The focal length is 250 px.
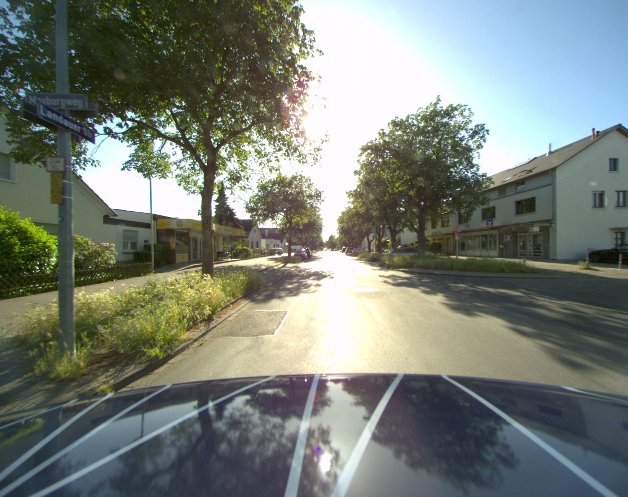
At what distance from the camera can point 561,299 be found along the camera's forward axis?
7402 millimetres

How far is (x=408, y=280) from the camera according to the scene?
11.7 m

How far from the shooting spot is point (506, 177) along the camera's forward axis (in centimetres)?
2618

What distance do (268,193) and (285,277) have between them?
12.8 m

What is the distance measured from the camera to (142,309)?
549 cm

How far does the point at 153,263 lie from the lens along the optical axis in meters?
15.5

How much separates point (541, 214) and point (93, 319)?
2837 cm

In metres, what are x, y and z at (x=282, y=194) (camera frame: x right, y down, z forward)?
(-3.17, -5.42, 24.88)

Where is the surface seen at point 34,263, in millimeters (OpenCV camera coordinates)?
(-9425, 491, 8451)

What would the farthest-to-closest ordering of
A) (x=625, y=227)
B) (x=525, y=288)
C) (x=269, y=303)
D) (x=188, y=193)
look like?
(x=625, y=227) > (x=188, y=193) > (x=525, y=288) > (x=269, y=303)

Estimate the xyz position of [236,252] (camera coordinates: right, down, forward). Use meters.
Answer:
(-9.41, 0.48, 30.10)

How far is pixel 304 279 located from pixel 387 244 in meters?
51.8

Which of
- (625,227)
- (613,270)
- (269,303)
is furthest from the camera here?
(625,227)

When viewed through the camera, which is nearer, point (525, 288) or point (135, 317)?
point (135, 317)

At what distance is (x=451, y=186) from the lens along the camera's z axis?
58.2 ft

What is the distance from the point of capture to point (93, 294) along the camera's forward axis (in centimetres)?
887

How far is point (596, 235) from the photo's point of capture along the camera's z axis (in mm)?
19133

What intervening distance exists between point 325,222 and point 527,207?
117ft

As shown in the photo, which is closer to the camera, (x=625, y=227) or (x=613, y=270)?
(x=613, y=270)

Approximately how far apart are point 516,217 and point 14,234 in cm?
3238

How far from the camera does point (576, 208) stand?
1913 centimetres

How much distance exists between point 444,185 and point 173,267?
66.1 feet

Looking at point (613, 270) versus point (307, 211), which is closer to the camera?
point (613, 270)
